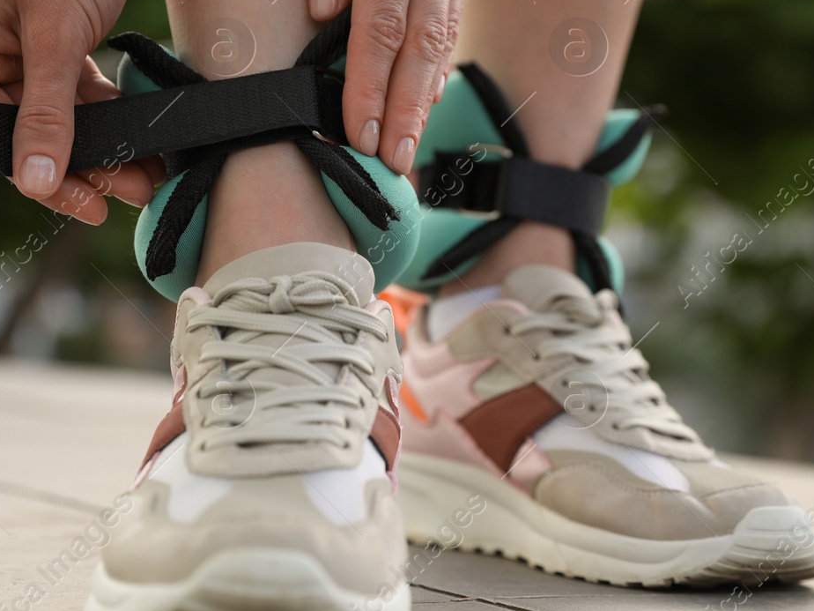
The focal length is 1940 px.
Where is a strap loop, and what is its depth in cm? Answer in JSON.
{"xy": [110, 122], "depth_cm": 72.4}
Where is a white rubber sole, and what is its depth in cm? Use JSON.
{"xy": [597, 546], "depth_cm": 78.1}
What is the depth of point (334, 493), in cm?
65.5
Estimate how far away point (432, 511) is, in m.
0.871
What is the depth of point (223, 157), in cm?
71.2
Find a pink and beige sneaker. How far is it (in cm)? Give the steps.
Location: (580, 451)
Edges: (407, 350), (804, 578)
Apparent size = √((804 - 407)² + (578 - 350)²) = 458 px
Actual size ≈ 19.4 cm
Distance from the camera = focal length × actual size / apparent size = 1940 × 19.4 / 458 = 82.2 cm
